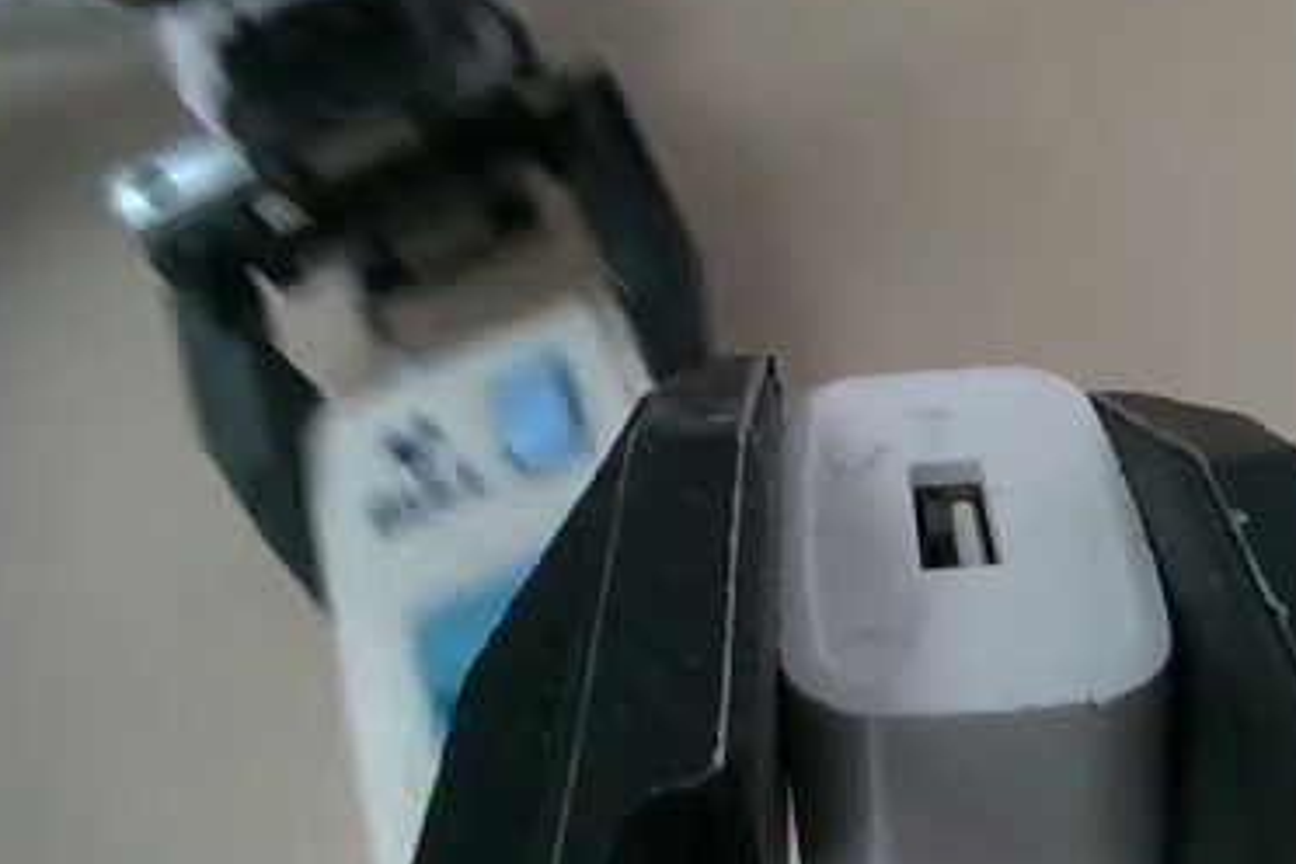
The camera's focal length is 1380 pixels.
How wide is the blue switch @ x=541, y=423 where the fingers would close on it? [m] Leave out the unit.
=> 0.014
Depth of the blue switch @ x=541, y=423 from the viewer? [m] Leave out the unit.
=> 0.219
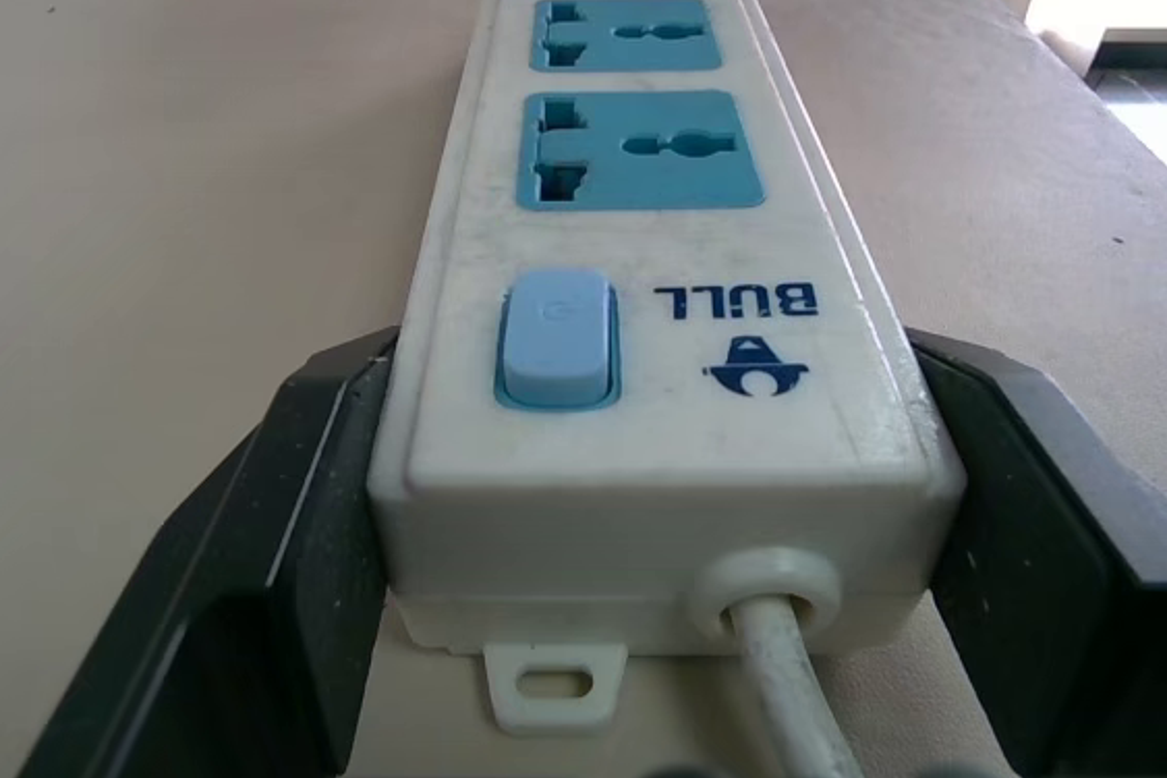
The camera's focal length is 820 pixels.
Depth of the power strip @ x=660, y=418 from the viewer? [m] Leave out the unit.
=> 0.079
